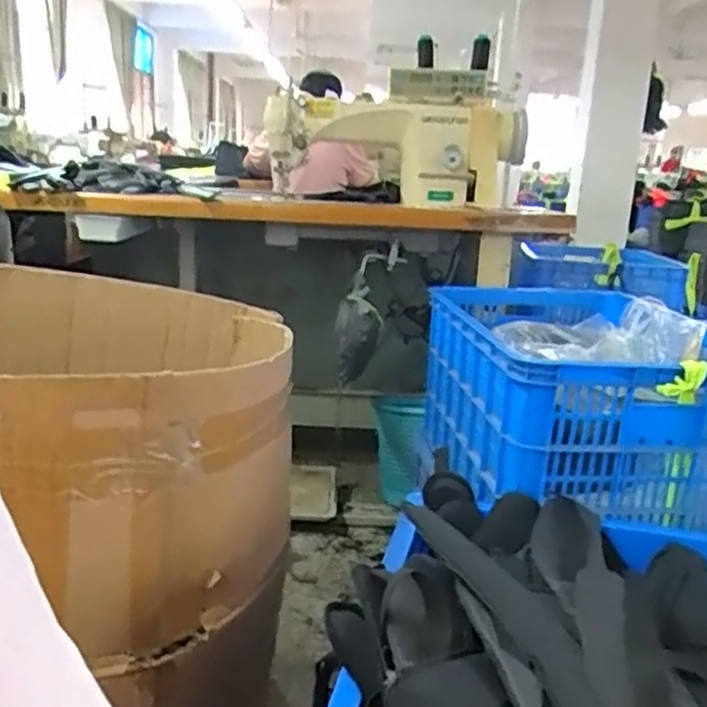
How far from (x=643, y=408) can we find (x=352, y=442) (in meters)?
1.155

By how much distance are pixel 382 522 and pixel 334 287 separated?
594mm

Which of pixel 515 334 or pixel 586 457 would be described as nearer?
pixel 586 457

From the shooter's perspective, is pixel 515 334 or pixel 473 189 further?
pixel 473 189

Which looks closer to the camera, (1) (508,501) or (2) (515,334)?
(1) (508,501)

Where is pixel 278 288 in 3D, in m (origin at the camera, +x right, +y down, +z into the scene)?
(-0.202, -0.173, 1.888)

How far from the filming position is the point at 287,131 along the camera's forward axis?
1.569m

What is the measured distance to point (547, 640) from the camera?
587mm

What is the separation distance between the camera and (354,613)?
0.622 metres

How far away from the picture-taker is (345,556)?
5.080 feet

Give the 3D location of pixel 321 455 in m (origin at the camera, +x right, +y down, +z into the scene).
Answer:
(-0.094, 0.297, 2.059)

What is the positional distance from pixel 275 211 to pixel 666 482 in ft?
2.978

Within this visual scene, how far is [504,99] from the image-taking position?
5.678 feet

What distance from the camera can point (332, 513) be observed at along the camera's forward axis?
1628mm

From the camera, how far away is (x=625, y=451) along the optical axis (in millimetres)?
947

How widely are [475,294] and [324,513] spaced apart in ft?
1.995

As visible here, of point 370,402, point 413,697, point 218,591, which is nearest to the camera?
point 413,697

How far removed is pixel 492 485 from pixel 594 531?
26.3 cm

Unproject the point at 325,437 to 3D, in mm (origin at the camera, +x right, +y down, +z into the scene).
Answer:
(-80, 243, 2054)

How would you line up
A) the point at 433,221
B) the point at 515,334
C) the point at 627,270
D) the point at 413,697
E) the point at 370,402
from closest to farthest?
the point at 413,697 → the point at 515,334 → the point at 433,221 → the point at 370,402 → the point at 627,270

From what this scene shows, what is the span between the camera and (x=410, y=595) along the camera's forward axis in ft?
1.948

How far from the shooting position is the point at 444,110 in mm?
1521

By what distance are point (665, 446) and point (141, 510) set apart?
2.280 ft
